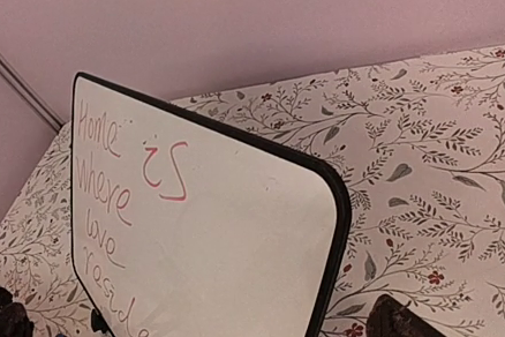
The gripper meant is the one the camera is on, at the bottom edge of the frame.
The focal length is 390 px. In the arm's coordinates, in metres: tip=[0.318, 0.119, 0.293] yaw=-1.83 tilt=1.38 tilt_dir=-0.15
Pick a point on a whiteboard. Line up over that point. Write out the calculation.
Whiteboard: pixel (209, 231)
Going straight down, the gripper lands: below the image
Offset right in the image ≈ -0.047 m
Offset up in the image ≈ 0.113 m
Image right, in the arm's axes = (cos(yaw), sin(yaw)) = (cos(-1.83), sin(-1.83)) = (-0.256, -0.967)
Image up, in the arm's axes = (-sin(yaw), cos(yaw)) = (0.967, -0.256)
Move = offset right × image right + offset up × image up = -0.047 × (-0.256, -0.967) + 0.113 × (0.967, -0.256) = (0.121, 0.017) m
Target = tip + move = (0.318, 0.119) + (0.121, 0.017) = (0.439, 0.136) m
Distance to move = √(0.121² + 0.017²) = 0.122 m
Lined up before moving (within 0.02 m)? 0.122 ≥ 0.02, so no
